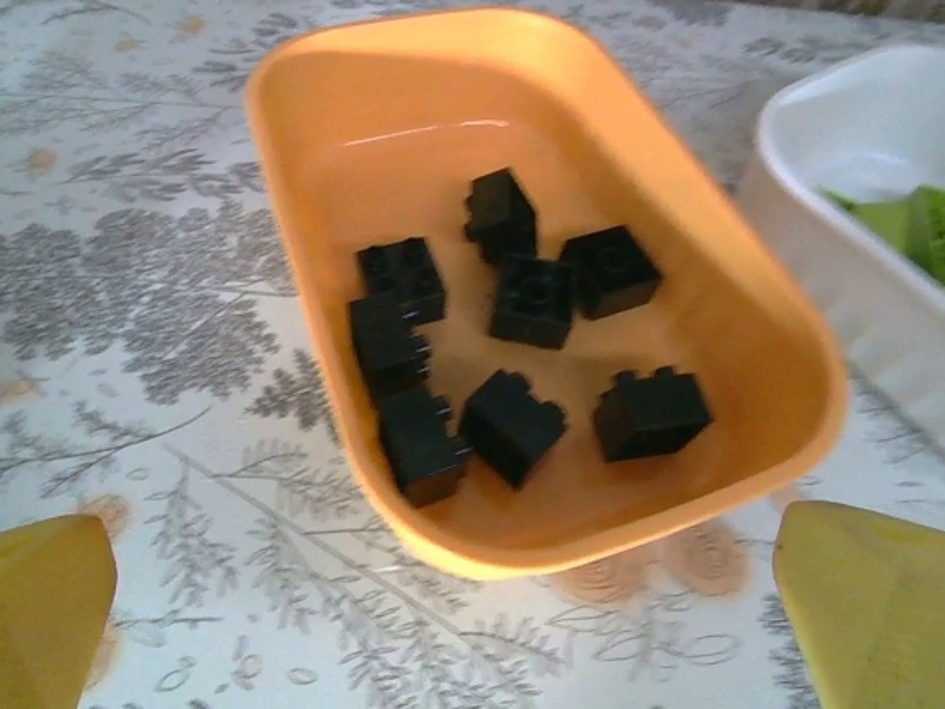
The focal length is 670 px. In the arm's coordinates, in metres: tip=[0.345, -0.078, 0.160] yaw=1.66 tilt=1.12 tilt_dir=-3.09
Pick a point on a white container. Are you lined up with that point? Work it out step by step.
White container: at (874, 127)
Spot straight below the gripper: (403, 695)
Offset right in the image: about 0.243 m
Offset up in the image: about 0.256 m
Image right, in the arm's axes = (cos(yaw), sin(yaw)) = (cos(1.66), sin(1.66)) = (-0.089, 0.996)
Image up, in the arm's axes = (-sin(yaw), cos(yaw)) = (-0.996, -0.089)
Move = offset right * image right + offset up * image up = 0.243 * (-0.089, 0.996) + 0.256 * (-0.996, -0.089) = (-0.277, 0.219) m
Goal = tip + move = (0.345, -0.078) + (-0.277, 0.219) = (0.068, 0.141) m
Distance to move = sqrt((-0.277)^2 + 0.219^2) = 0.353 m
Lined up (within 0.02 m)? 0.353 >= 0.02, so no
